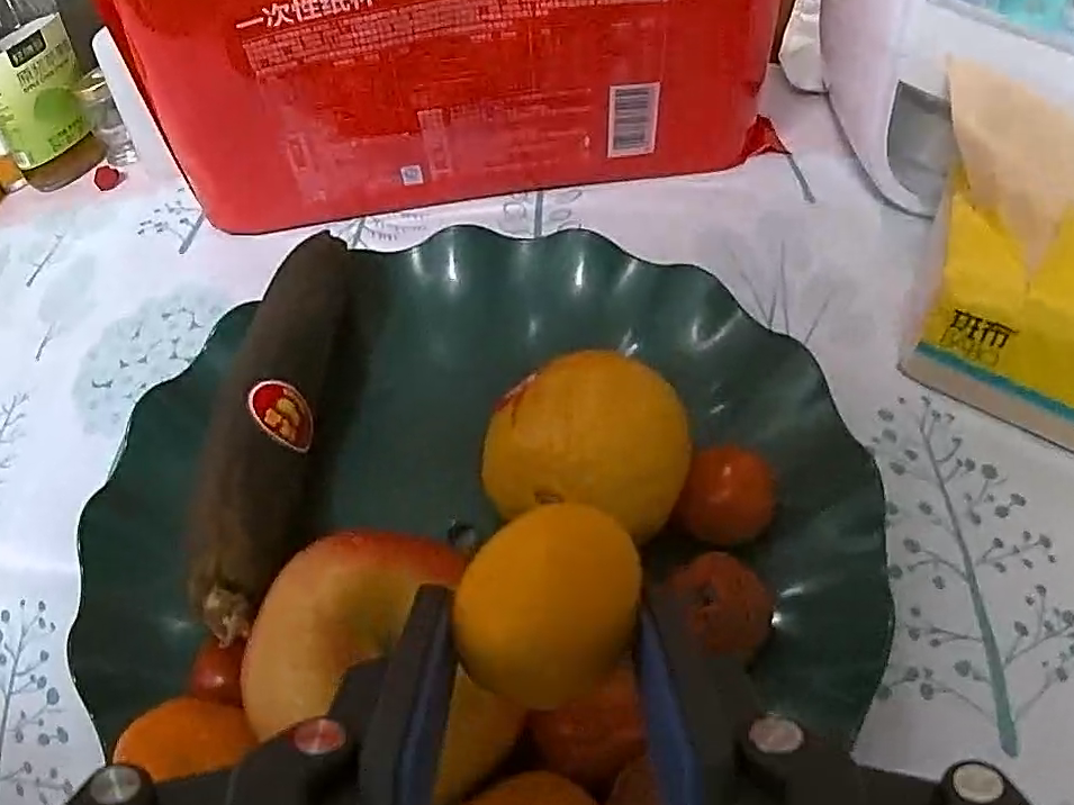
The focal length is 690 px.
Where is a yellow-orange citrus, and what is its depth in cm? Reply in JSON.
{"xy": [585, 440], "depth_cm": 16.6}
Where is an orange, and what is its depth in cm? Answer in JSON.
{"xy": [545, 604], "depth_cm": 10.4}
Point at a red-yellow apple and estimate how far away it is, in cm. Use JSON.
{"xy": [314, 618], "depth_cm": 12.7}
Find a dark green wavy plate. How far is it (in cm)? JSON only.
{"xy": [810, 440], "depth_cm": 19.8}
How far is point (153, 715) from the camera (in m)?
0.13
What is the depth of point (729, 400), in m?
0.22
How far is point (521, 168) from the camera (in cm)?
29.7
